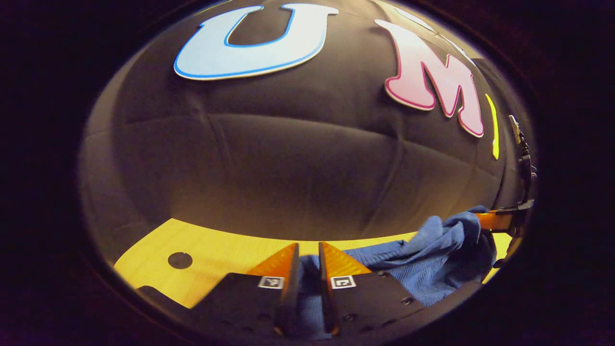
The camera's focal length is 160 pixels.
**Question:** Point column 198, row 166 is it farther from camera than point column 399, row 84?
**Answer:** Yes

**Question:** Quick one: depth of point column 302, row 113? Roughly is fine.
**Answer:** 174 millimeters

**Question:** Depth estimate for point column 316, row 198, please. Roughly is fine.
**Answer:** 236 millimeters

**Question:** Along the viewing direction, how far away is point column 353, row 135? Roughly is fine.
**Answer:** 190 millimeters

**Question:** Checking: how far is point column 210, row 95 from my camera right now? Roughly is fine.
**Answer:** 152 millimeters

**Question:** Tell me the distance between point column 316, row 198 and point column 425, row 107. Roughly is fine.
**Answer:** 239 millimeters

